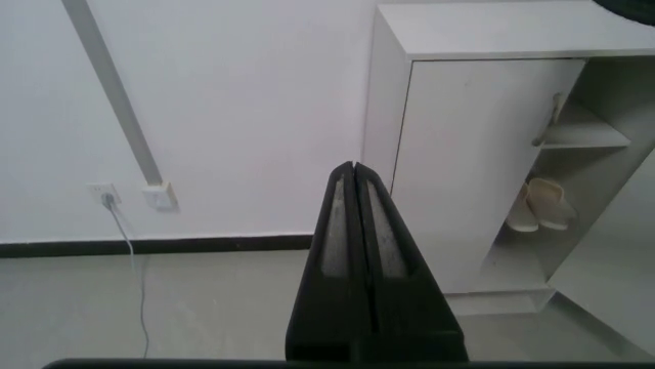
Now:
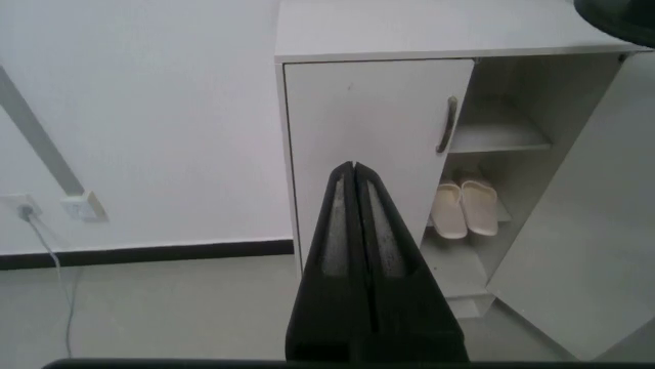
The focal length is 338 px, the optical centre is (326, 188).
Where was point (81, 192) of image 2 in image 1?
[160, 182]
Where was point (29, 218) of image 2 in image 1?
[110, 206]
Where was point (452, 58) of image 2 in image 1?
[565, 58]
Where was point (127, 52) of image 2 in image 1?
[226, 52]
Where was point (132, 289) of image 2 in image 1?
[198, 277]
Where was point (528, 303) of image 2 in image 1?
[594, 298]
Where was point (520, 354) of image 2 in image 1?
[578, 349]
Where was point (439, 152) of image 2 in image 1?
[535, 146]
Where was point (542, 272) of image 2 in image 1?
[613, 266]
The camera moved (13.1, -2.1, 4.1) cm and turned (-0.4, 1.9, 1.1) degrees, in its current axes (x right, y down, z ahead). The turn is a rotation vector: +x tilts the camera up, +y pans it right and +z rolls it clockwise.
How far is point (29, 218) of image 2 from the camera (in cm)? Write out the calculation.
In image 1: (110, 206)
Lens distortion: small
With the camera's turn undone = (110, 206) rotated by (0.4, -1.9, -1.1) degrees = (94, 208)
Parallax in x = 94 - 29 = 65 px
Pixels from centre = 94 - 326 = -232 px
Depth = (focal length * move right - pixels from centre * move ahead) / parallax = (338 * 13.1 - (-232) * 4.1) / 65 = (4427.8 - (-951.2)) / 65 = 5379 / 65 = 82.8 cm
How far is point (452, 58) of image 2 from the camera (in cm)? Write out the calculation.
In image 1: (565, 58)
Lens distortion: small
With the camera's turn undone = (565, 58) rotated by (0.4, -1.9, -1.1) degrees = (547, 54)
Parallax in x = 547 - 452 = 95 px
Pixels from centre = 547 - 326 = 221 px
Depth = (focal length * move right - pixels from centre * move ahead) / parallax = (338 * 13.1 - 221 * 4.1) / 95 = (4427.8 - 906.1) / 95 = 3521.7 / 95 = 37.1 cm
